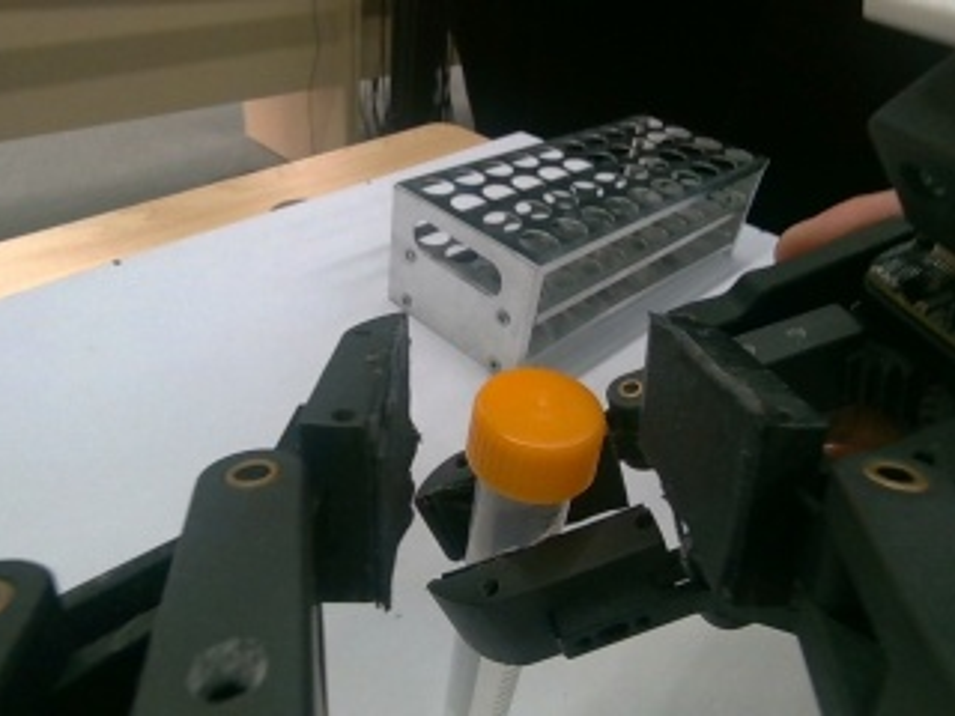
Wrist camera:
Of the perforated metal rack near (547, 231) and the orange cap near (535, 440), the more compact one in real life is the orange cap.
Looking at the image, the perforated metal rack near (547, 231) is positioned relative to the orange cap near (535, 440) in this vertical direction: up.
Pushing the perforated metal rack near (547, 231) to the orange cap near (535, 440) moves it, in depth from the camera, closer
